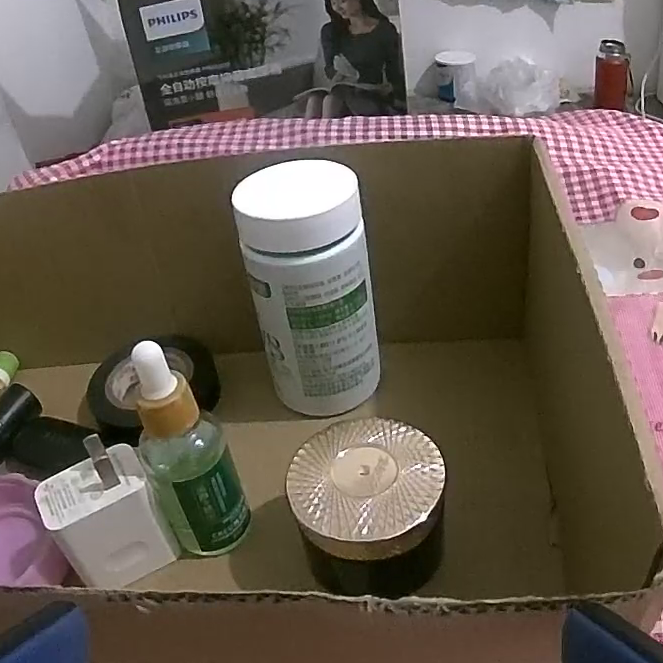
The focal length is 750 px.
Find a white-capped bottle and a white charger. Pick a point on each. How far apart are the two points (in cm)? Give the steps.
White-capped bottle: at (309, 296), depth ≈ 30.5 cm
White charger: at (109, 525), depth ≈ 28.1 cm
Gap across the image ≈ 12.0 cm
Depth gap = 30.5 − 28.1 = 2.4 cm
Distance = √(gap across the image² + depth gap²) = √(12.0² + 2.4²) = 12.2 cm
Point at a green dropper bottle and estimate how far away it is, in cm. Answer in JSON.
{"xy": [194, 465], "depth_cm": 27.4}
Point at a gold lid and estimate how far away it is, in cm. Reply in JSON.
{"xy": [368, 505], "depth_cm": 26.6}
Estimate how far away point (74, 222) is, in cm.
34.7
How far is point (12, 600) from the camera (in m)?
0.174
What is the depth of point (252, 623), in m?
0.172
